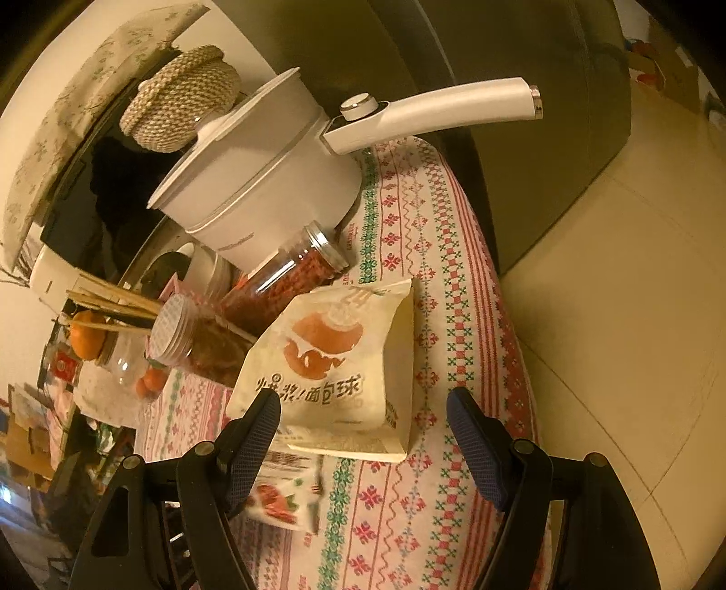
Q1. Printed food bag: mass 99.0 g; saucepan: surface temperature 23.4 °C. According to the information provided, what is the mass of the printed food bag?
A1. 99.0 g

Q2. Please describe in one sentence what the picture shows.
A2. A two-fingered gripper is positioned over a table covered with a patterned cloth, on which stand a packaged food bag, clear jars, a smaller packet and a lidded white saucepan.

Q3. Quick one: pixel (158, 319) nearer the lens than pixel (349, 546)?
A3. No

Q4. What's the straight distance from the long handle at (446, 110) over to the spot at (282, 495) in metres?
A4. 0.347 m

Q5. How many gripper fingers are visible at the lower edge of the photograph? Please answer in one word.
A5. Two

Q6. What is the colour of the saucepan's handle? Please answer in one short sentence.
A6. The saucepan's handle is white.

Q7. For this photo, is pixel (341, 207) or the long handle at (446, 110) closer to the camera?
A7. The long handle at (446, 110)

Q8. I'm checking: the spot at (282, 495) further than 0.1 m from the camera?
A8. Yes

